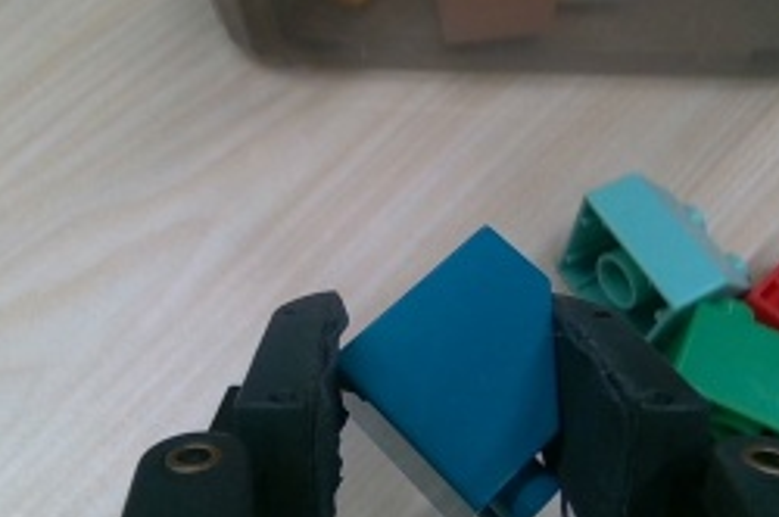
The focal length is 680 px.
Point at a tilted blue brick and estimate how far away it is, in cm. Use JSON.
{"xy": [456, 381], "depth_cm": 10.1}
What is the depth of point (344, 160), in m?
0.191
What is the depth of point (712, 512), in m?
0.070
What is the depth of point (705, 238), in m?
0.151
